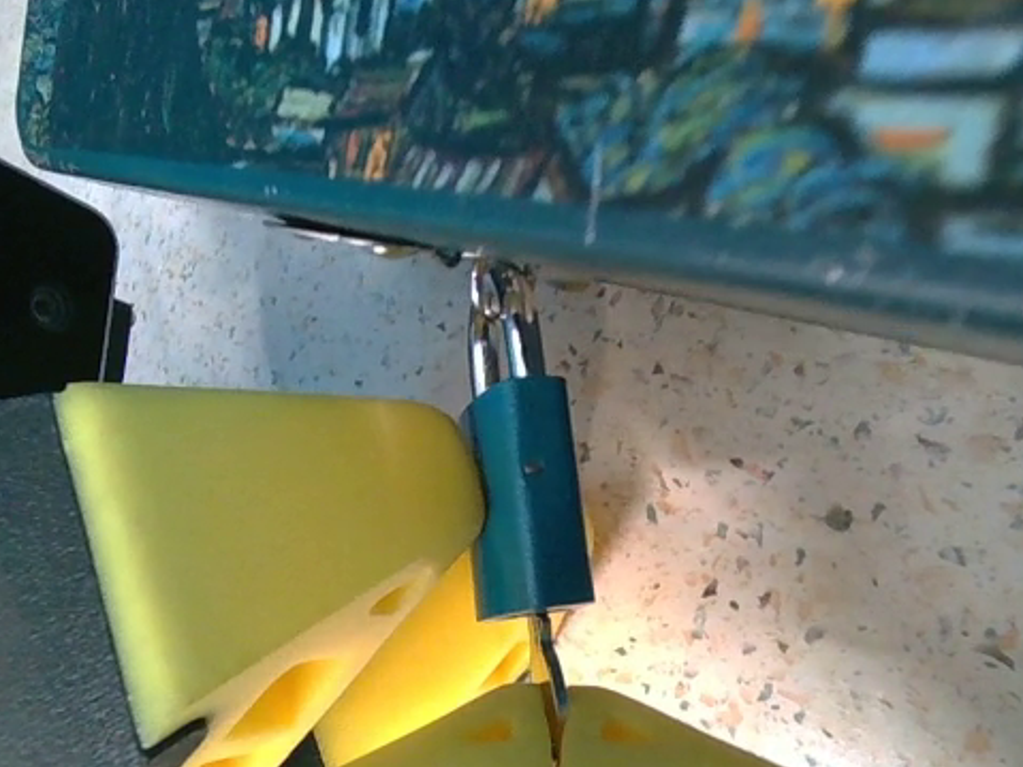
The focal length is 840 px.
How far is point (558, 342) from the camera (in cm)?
14.9
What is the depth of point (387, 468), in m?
0.09
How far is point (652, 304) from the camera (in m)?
0.14
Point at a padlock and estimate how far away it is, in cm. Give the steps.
Location: (530, 556)
Endpoints: (471, 441), (571, 434)
Span in pixels = sqrt((571 - 471)**2 + (441 - 434)**2) = 100 px
Real span ~ 1.1 cm
Distance from the camera = focal length * real span / span in pixels = 840 * 1.1 / 100 = 9.2 cm
